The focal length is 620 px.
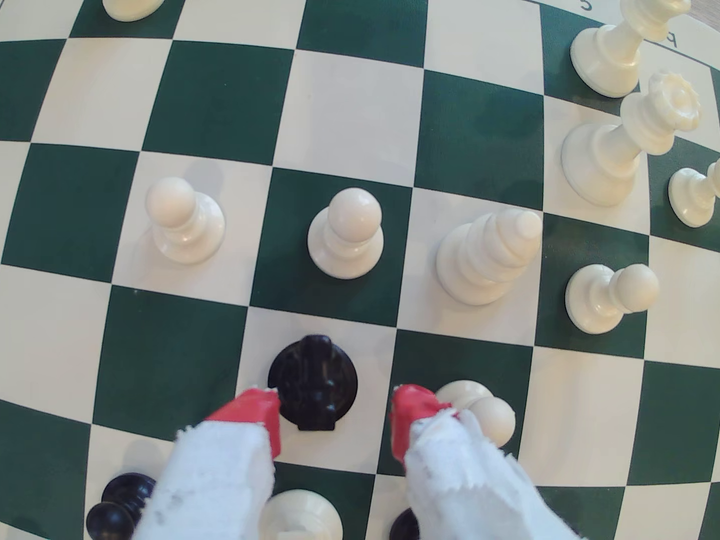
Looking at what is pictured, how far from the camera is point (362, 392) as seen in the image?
149mm

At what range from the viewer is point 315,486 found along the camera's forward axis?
143mm

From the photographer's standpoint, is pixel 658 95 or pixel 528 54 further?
pixel 528 54

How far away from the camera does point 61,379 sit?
142mm

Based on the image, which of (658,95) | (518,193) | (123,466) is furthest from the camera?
(518,193)

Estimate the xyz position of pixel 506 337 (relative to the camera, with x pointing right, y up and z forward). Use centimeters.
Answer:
(3.8, -1.7, 15.4)

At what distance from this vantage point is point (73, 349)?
0.471 ft

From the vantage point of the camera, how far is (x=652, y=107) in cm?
12.2

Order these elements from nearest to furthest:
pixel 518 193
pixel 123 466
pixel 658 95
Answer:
1. pixel 658 95
2. pixel 123 466
3. pixel 518 193

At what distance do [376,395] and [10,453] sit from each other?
101mm

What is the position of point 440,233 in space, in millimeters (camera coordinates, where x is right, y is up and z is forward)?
(21, 9, 158)

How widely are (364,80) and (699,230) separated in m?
0.11

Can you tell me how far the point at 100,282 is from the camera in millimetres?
147

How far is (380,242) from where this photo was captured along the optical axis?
0.495 feet

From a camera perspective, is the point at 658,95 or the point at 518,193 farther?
the point at 518,193

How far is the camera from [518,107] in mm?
167

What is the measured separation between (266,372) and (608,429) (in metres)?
0.09

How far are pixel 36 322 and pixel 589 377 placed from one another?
0.15 m

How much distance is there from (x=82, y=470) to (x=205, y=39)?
0.12 meters

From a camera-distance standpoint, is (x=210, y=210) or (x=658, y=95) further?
(x=210, y=210)

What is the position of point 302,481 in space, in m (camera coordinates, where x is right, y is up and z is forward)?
(-0.014, -0.052, 0.143)

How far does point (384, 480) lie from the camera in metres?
0.14

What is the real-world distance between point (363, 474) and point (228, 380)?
4.1 cm
